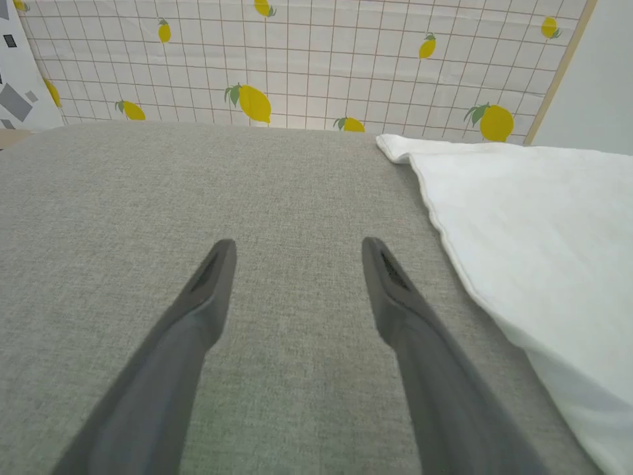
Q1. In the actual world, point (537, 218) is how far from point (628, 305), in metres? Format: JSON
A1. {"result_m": 0.071}

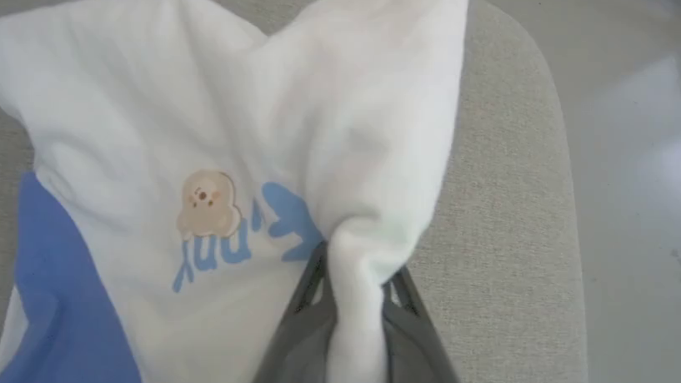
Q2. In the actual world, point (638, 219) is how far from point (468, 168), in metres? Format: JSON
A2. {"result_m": 0.742}

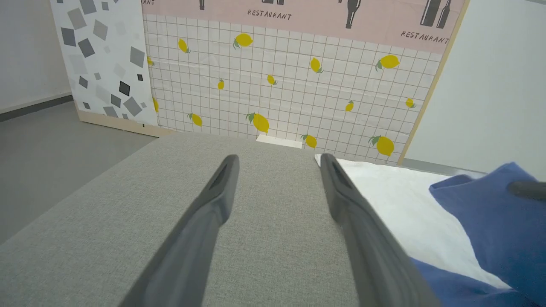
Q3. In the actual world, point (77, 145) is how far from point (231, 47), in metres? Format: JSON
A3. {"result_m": 1.000}

